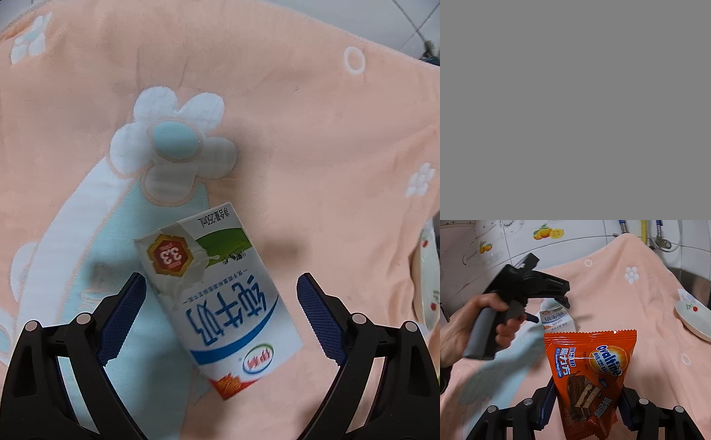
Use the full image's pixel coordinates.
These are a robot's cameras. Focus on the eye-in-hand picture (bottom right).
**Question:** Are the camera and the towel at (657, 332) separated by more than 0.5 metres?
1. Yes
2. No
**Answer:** 2

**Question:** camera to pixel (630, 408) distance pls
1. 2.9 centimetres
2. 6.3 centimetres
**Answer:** 2

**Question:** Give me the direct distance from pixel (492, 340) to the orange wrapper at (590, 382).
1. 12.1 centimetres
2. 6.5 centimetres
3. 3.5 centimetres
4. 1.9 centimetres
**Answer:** 1

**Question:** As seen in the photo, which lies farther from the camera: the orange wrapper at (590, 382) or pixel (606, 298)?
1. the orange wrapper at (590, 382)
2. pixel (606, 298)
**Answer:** 2

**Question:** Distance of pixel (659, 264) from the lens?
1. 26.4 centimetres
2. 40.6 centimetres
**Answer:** 1

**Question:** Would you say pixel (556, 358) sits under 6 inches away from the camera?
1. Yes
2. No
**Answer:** 1

